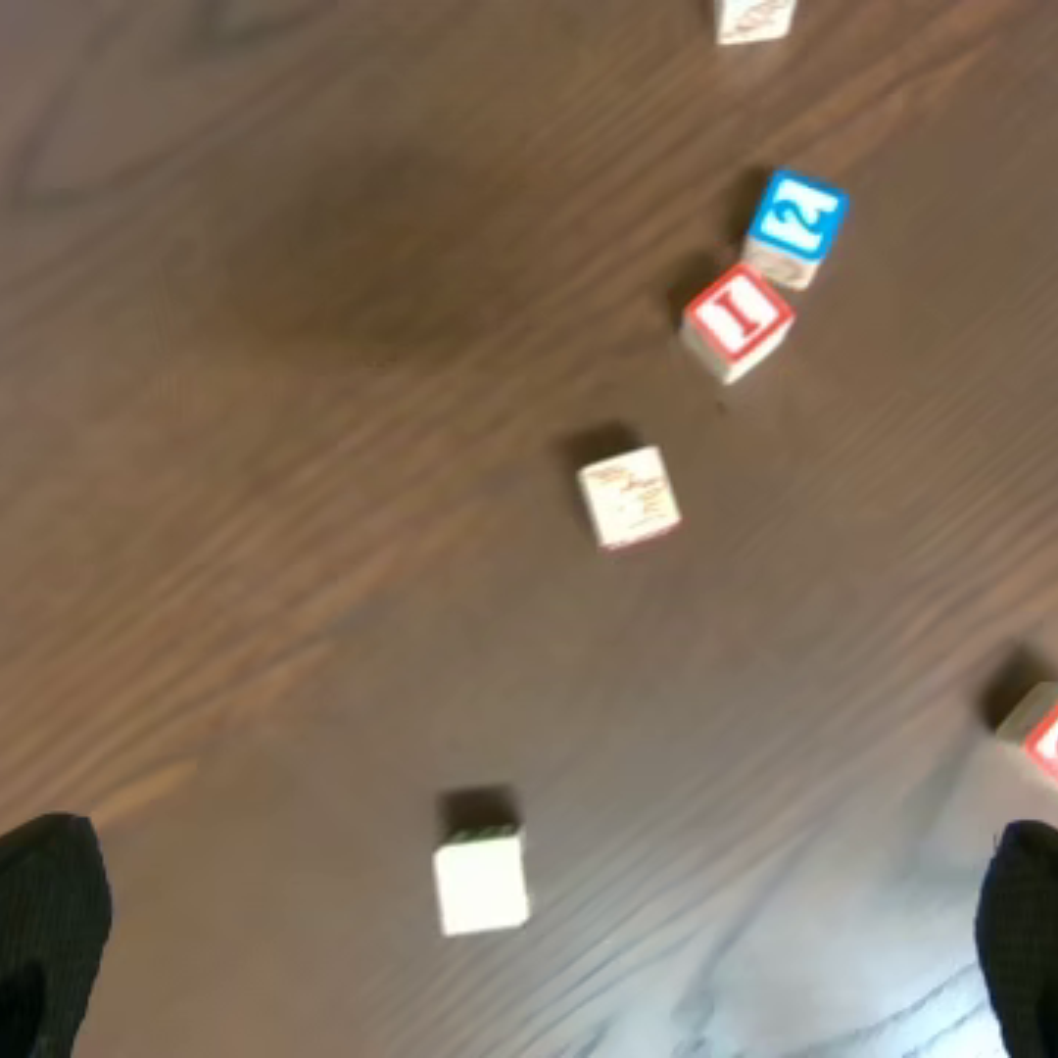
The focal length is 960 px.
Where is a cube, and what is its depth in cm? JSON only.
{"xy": [803, 207], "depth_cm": 36.2}
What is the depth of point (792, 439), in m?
0.383
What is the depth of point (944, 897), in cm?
35.7
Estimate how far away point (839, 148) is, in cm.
39.5
